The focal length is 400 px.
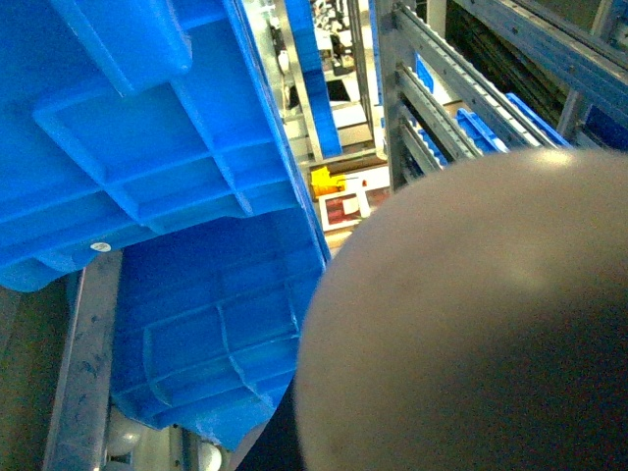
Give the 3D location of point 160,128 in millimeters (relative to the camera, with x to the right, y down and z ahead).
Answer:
(-72, -53, 173)

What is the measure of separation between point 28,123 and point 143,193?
2.18 inches

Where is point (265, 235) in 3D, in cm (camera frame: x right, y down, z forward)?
(-5.0, -1.1, 33.9)

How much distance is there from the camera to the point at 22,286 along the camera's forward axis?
0.721 feet

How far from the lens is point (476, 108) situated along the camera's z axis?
2.101 ft

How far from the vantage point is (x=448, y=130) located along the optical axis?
805 mm

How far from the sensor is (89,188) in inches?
6.82

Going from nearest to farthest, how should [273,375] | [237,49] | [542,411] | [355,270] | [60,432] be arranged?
[542,411] < [355,270] < [237,49] < [60,432] < [273,375]

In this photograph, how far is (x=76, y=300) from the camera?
256 millimetres

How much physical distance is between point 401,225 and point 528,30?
54.6 cm

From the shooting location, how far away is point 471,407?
2.17 inches

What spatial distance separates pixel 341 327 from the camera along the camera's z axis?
7.0 centimetres

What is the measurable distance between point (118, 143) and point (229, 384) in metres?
0.202

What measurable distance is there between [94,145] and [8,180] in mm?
40

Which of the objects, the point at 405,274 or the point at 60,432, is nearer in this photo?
the point at 405,274

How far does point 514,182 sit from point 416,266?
0.022 metres

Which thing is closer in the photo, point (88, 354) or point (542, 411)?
point (542, 411)

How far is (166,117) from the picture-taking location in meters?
0.169

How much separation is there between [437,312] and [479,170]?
2.9cm

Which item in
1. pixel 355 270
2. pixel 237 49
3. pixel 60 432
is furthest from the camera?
pixel 60 432

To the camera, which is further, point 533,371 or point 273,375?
point 273,375

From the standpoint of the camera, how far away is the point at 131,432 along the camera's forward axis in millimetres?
302

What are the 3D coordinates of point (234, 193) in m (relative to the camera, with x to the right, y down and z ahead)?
(-0.048, -0.029, 0.209)
